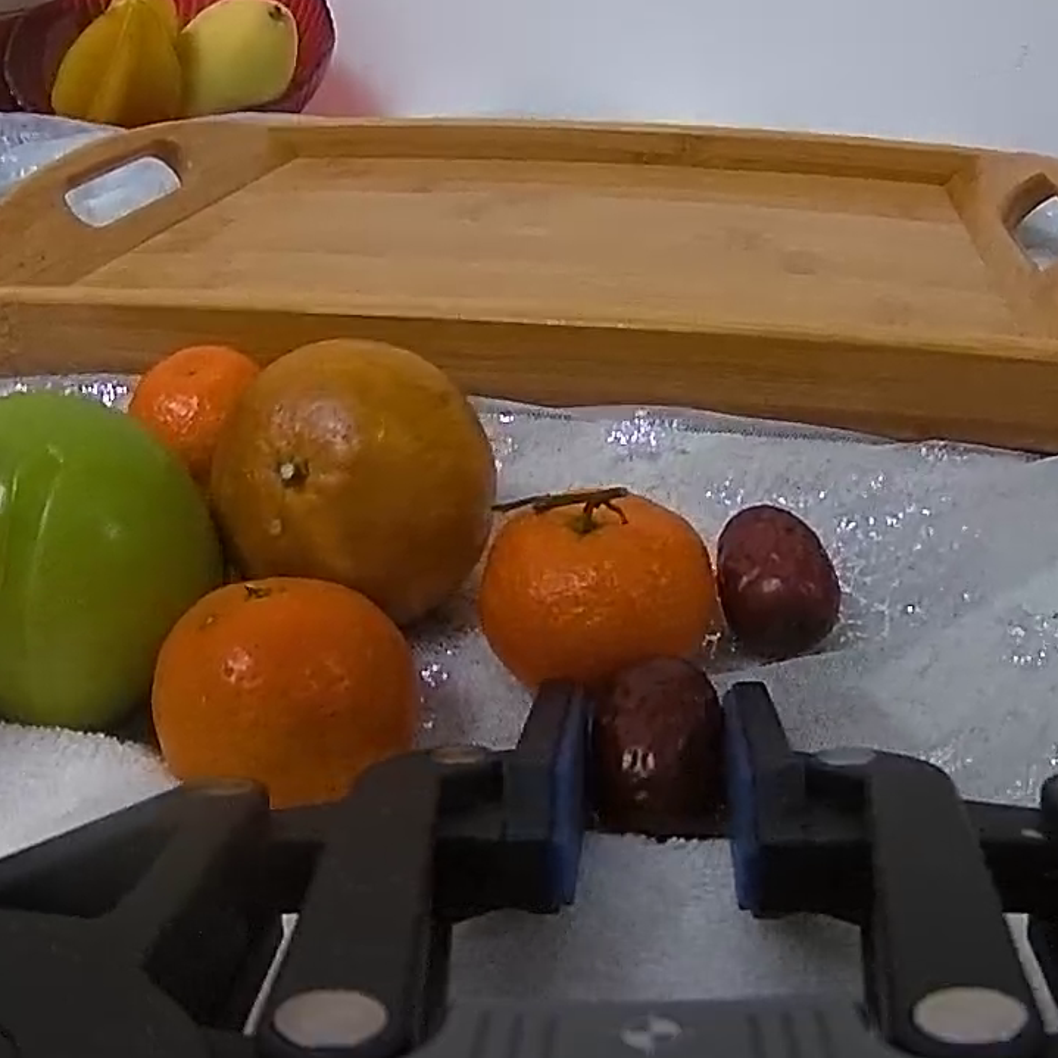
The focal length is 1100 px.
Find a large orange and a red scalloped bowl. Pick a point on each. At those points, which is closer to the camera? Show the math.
Large orange: at (353, 467), depth ≈ 17.9 cm
Red scalloped bowl: at (43, 36), depth ≈ 61.0 cm
Compare the depths: 17.9 < 61.0
Closer to the camera: large orange
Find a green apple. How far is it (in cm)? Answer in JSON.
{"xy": [59, 540], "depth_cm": 15.1}
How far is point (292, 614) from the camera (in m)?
0.156
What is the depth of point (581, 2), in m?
0.744
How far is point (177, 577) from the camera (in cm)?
16.7
